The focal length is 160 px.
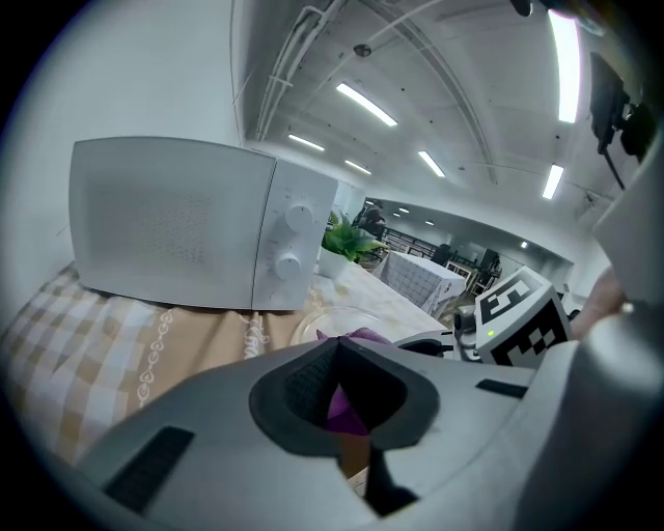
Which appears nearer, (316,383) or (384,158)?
(316,383)

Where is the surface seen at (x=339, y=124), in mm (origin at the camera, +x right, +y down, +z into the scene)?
(162, -4093, 3786)

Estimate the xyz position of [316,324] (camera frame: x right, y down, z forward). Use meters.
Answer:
(-0.033, 0.119, 0.288)

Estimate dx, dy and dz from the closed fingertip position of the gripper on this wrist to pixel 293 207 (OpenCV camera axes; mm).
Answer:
(-62, -125, 86)

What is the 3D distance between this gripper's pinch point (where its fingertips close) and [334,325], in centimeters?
20.5

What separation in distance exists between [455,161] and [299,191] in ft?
16.182

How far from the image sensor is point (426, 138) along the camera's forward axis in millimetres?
2867

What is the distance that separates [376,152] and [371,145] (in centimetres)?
45.6

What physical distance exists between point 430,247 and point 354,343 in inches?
216.91

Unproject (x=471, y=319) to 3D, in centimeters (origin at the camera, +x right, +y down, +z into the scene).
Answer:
(12.5, 5.3, 11.1)

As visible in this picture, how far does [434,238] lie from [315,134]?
17.193 ft

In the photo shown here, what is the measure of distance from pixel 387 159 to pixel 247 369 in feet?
20.337

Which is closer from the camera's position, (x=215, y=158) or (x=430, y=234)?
(x=215, y=158)

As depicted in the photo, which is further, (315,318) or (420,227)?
(420,227)

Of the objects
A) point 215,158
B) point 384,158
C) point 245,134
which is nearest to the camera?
point 215,158

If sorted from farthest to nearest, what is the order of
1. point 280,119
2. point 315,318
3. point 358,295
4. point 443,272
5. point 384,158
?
point 384,158, point 280,119, point 443,272, point 358,295, point 315,318

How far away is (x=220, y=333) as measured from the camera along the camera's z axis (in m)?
0.192

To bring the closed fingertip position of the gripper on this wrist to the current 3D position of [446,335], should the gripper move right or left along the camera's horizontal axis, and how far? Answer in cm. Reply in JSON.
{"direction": "right", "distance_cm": 11.8}

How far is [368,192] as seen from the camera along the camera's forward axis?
578.9 cm

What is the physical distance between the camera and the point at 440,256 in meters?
3.236

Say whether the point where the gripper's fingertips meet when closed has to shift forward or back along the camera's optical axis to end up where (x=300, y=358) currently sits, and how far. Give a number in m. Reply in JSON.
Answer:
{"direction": "back", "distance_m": 0.033}

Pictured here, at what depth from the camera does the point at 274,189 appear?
0.190 m

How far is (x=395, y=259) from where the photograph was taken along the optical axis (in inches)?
59.04

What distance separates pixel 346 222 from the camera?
0.425 m

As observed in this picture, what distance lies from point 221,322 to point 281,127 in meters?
6.000

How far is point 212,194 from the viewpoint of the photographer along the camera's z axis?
0.159 meters

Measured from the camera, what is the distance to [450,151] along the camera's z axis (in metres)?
2.829
